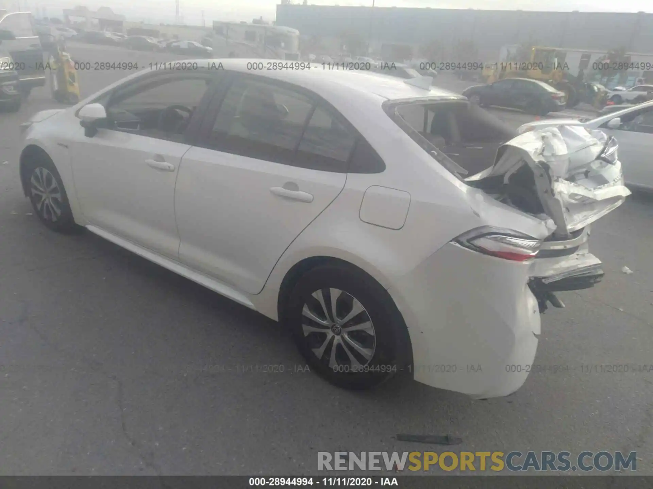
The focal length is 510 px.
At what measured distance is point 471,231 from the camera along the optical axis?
231cm

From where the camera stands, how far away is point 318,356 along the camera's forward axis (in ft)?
9.71

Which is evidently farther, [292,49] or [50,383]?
[292,49]

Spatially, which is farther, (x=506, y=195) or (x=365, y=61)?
(x=365, y=61)

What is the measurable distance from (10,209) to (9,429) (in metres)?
3.46

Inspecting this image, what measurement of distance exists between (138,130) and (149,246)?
86 cm

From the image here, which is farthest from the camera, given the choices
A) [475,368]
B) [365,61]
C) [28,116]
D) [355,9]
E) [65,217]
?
[355,9]

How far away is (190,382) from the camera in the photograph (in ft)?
9.52

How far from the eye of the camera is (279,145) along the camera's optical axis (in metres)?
2.98

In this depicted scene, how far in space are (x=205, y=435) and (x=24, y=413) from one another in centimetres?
93

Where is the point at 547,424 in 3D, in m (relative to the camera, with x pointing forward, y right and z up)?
(2.83, 1.23, -1.01)

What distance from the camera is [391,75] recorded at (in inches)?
150

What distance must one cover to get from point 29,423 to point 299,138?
204 centimetres

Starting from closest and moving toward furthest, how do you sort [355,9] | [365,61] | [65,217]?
[65,217]
[365,61]
[355,9]

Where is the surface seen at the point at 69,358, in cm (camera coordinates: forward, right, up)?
(300, -152, -68)

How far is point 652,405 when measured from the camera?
301 centimetres

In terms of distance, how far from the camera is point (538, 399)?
302cm

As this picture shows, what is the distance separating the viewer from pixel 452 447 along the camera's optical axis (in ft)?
8.64

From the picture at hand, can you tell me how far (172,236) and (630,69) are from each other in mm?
42081

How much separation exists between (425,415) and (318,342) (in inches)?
28.7

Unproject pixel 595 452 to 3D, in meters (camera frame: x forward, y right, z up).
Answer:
(2.65, 1.41, -1.09)

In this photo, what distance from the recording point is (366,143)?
2662 millimetres

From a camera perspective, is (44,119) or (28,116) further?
(28,116)
